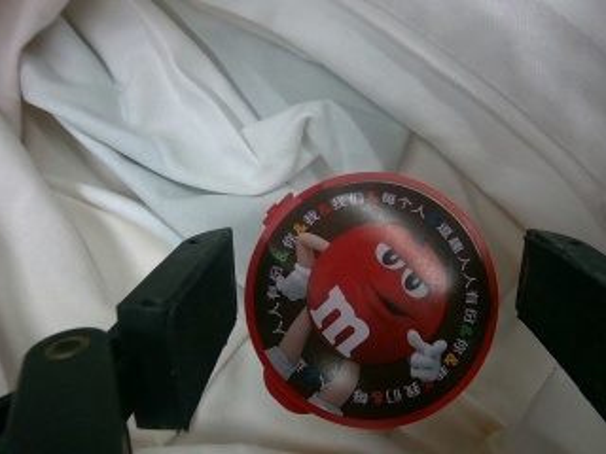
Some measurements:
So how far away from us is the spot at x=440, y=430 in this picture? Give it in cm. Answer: Approx. 15.5 centimetres
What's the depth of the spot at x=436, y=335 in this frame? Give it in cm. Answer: Approx. 9.6 centimetres
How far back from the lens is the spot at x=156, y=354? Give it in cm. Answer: Approx. 6.8 centimetres
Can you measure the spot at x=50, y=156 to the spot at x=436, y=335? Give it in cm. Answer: Approx. 17.9 centimetres
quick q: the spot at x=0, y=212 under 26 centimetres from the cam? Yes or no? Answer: Yes
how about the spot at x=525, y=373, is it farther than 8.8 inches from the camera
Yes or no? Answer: No
